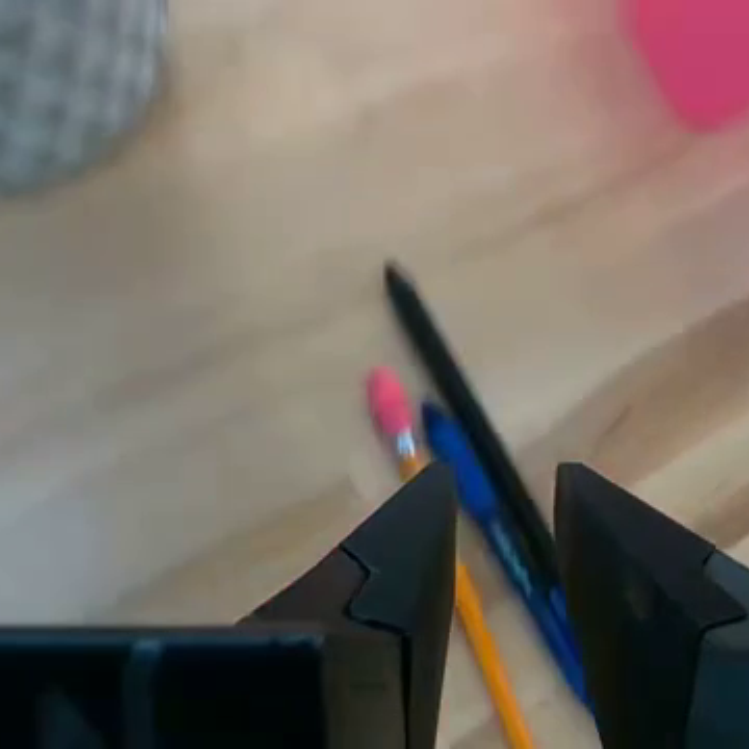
Input: Moving the blue pen located at x=500, y=552 away from the photo's centre by pulling: which side is the puller on, left or right?
[A] left [B] right
Output: B
Input: Of the two upright gridlines in a rule-of-thirds overlay, which one, right or left, is closer to the blue pen located at x=500, y=552?
[A] left [B] right
Output: B
